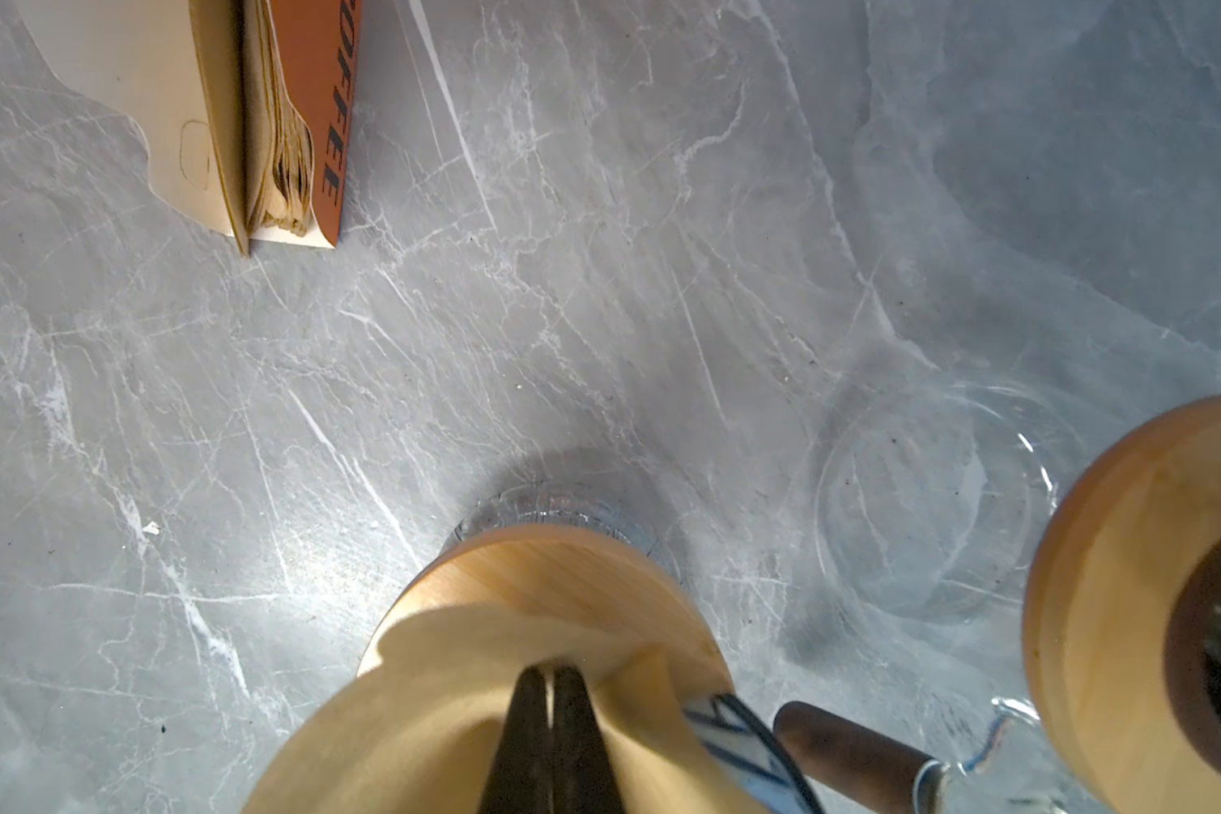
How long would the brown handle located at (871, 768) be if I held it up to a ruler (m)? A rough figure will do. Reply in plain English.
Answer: Somewhere around 0.05 m.
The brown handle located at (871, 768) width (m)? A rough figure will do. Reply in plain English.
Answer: Around 0.02 m, I'd say.
